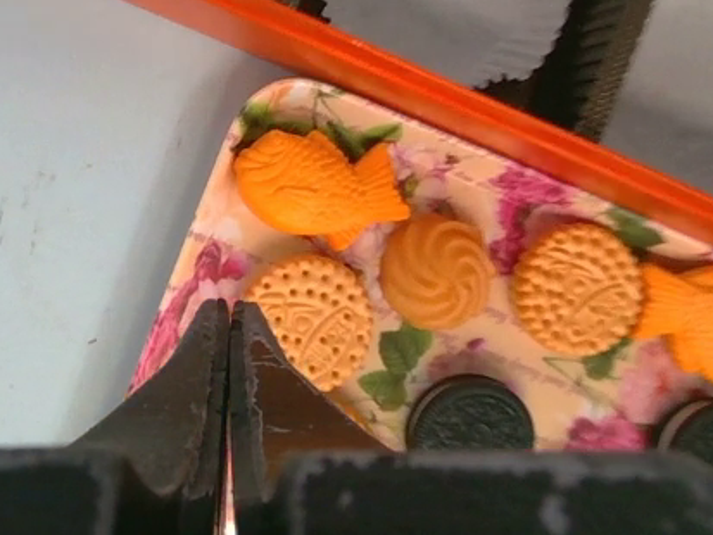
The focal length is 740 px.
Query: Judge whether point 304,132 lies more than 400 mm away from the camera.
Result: No
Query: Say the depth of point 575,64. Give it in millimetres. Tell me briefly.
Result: About 257 mm.
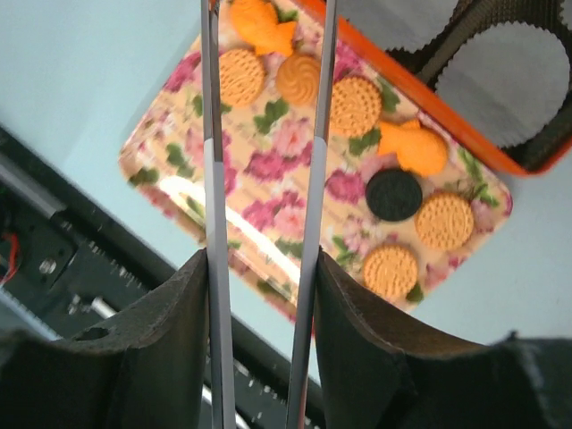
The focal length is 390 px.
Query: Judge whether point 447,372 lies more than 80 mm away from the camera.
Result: No
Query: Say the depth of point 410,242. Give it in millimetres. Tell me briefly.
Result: About 347 mm.
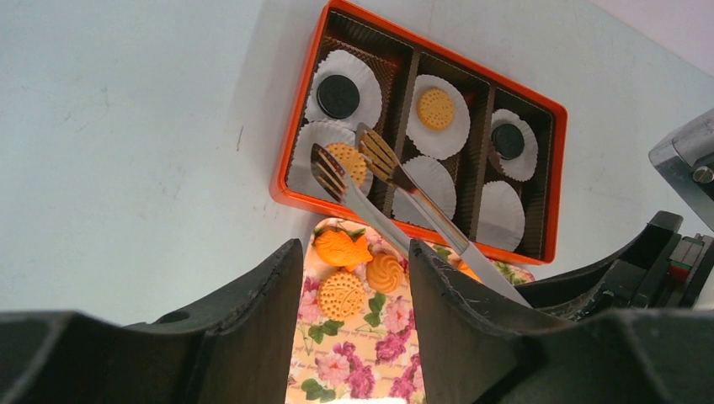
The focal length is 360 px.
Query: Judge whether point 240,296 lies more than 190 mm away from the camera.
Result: No
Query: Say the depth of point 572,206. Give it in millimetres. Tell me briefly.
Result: About 510 mm.
